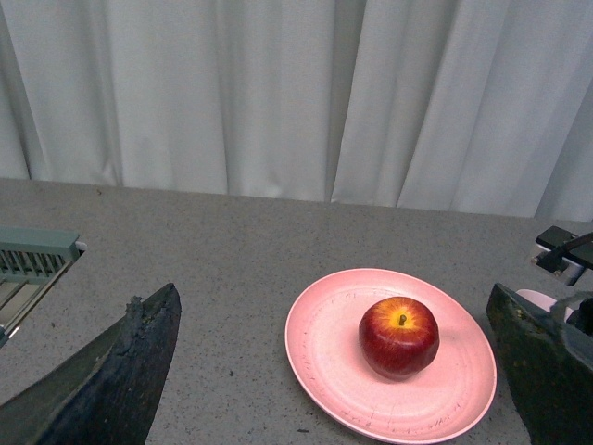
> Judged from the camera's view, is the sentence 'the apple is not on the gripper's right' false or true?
false
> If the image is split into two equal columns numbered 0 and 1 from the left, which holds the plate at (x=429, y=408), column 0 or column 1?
column 1
